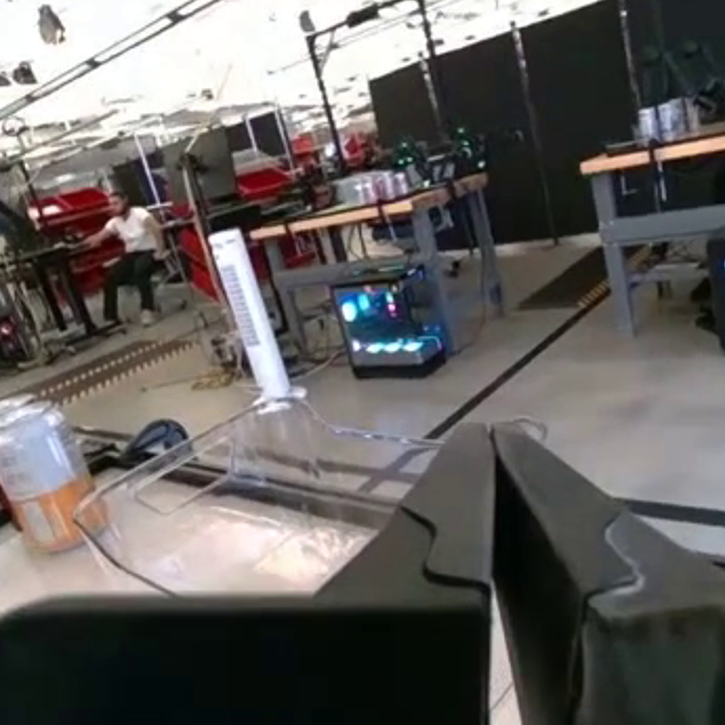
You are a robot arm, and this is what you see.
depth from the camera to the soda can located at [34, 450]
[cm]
Around 57.5 cm
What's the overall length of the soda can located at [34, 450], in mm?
Around 130 mm
